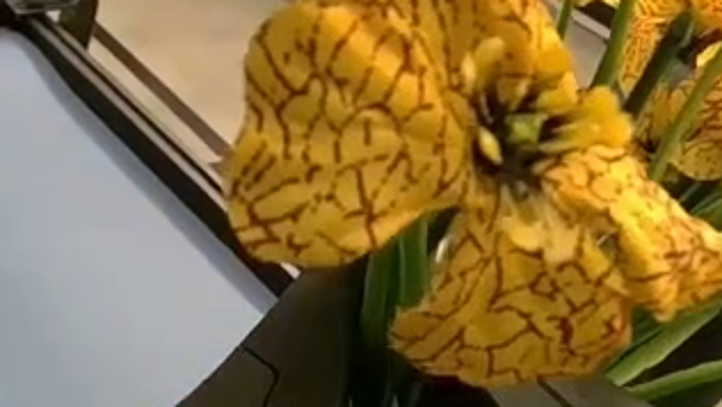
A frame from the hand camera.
the depth at pixel <595, 104>? (Unit: centimetres) Leave out the unit. Answer: 6.4
does pixel <510, 129> sit further than 10 cm away from the lens Answer: no
Determine whether pixel <423, 193> is located at a distance greater than 3 cm from the camera. Answer: yes
Is it pixel <506, 234> or pixel <71, 382> that's farther from the camera? Answer: pixel <71, 382>
Find the depth of pixel <467, 81>. (Unit: centimetres) Leave out the unit. Answer: 6.1
Distance of pixel <188, 58> from the lens? (Unit: centimetres) Leave out the unit. Answer: 233.5
